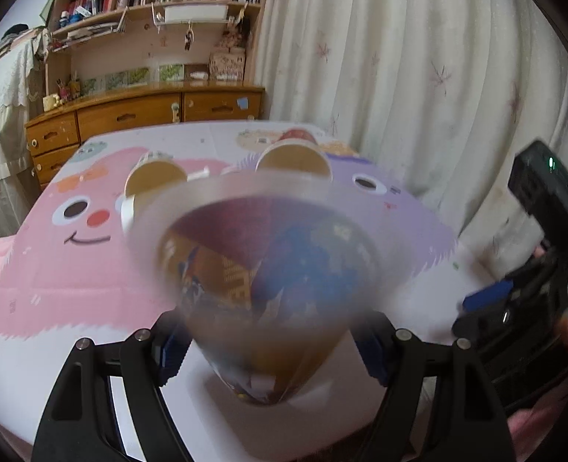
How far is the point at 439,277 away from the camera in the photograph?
0.25m

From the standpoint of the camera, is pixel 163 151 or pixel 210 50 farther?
pixel 210 50

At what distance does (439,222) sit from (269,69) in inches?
39.39

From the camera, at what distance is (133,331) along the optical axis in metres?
0.14

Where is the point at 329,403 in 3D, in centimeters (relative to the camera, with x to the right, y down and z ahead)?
(3.5, 13.0, 13.2)

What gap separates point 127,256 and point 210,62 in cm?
144.5

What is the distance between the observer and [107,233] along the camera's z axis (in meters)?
0.21

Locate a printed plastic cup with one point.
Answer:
(266, 288)

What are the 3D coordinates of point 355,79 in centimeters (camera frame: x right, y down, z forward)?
(19.8, -40.7, 49.1)

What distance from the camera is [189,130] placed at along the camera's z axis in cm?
51.8

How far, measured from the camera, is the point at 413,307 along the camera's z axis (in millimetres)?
212

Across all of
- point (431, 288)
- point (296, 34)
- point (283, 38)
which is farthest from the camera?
point (283, 38)

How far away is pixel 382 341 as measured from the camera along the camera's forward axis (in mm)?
72

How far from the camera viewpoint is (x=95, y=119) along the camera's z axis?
677 millimetres

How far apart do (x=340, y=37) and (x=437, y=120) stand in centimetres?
43.2

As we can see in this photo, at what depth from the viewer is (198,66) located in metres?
1.13

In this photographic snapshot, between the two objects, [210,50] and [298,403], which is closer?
[298,403]

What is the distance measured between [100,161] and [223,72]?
1171 millimetres
